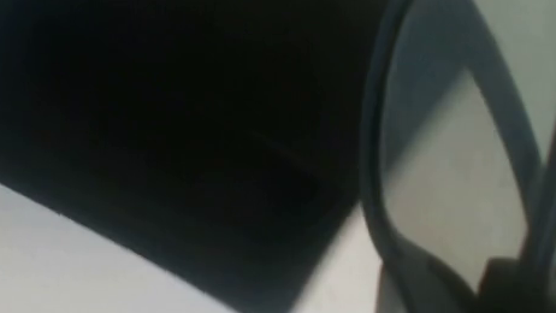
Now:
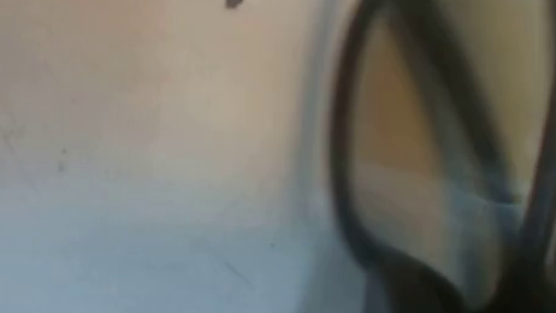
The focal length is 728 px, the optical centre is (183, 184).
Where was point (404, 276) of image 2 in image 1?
on the gripper
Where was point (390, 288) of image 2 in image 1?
on the gripper
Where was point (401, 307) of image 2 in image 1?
on the gripper
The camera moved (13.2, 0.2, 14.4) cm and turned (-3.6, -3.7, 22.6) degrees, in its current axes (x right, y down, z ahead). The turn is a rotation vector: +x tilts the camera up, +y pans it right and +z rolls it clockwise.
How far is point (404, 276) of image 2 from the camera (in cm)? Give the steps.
Match in image 1: it moves with the camera, so can't triangulate
Depth by eye ~ 10.8 cm
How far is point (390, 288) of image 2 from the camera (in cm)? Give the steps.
Match in image 1: it moves with the camera, so can't triangulate
Depth by eye ~ 10.5 cm
